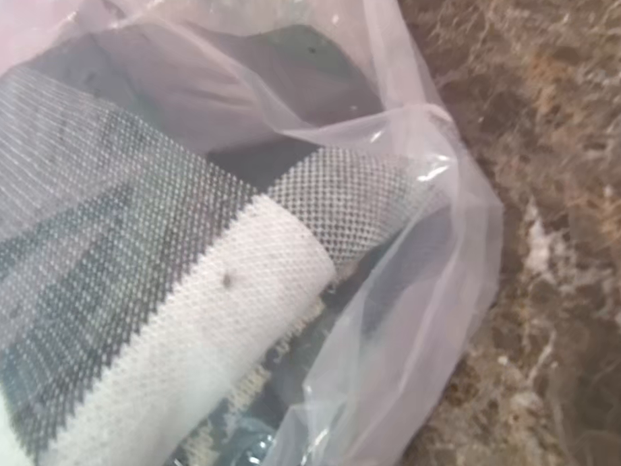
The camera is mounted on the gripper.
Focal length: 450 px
### Please report the distance between the lens and the spot at column 47, row 185. A rough figure will do.
12 centimetres.

### Would you say the spot at column 524, row 184 is behind the spot at column 213, row 226, depth-wise, from the camera's view? Yes or no?
Yes.

### Is the spot at column 524, row 291 nearer than 30 centimetres to the camera or not? Yes or no?
Yes.

